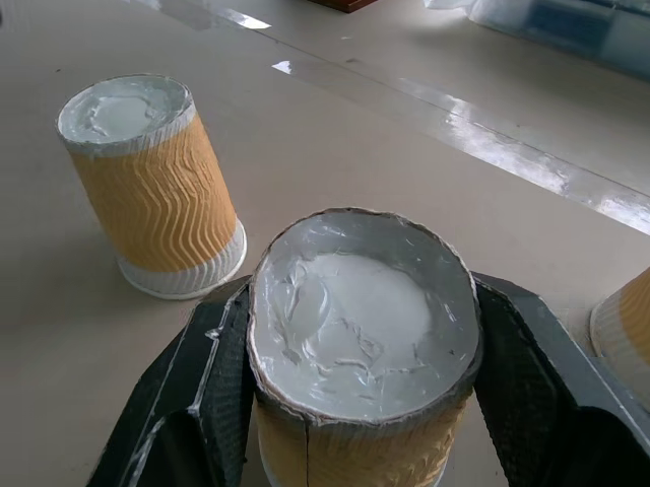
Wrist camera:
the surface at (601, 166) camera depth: 25 cm
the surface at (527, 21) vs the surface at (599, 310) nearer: the surface at (599, 310)
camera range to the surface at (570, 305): 19 cm
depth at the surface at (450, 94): 32 cm
